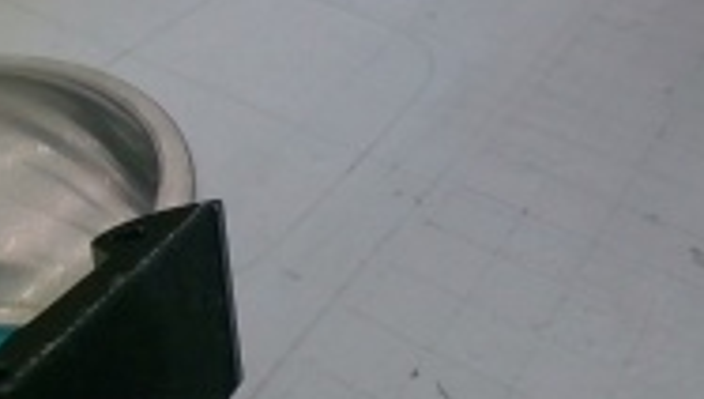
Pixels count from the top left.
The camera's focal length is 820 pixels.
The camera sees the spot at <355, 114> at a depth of 28.6 centimetres.
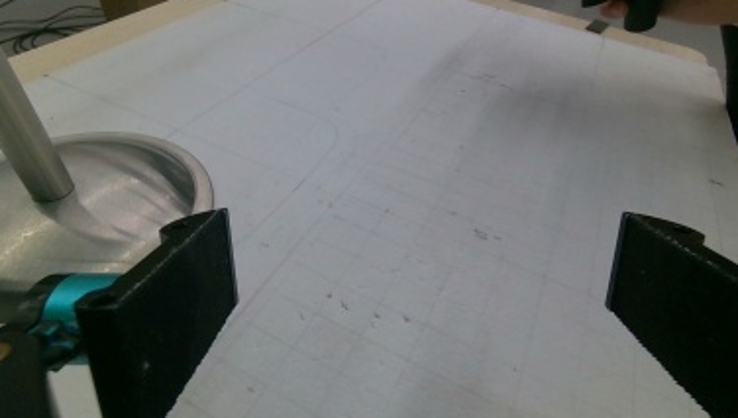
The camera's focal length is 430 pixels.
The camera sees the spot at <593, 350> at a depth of 20.0 centimetres.
